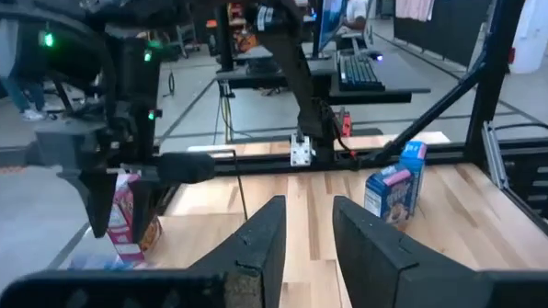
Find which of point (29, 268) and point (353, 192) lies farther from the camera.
point (29, 268)

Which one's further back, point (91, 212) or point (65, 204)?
point (65, 204)

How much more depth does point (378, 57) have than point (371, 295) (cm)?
137.5 centimetres

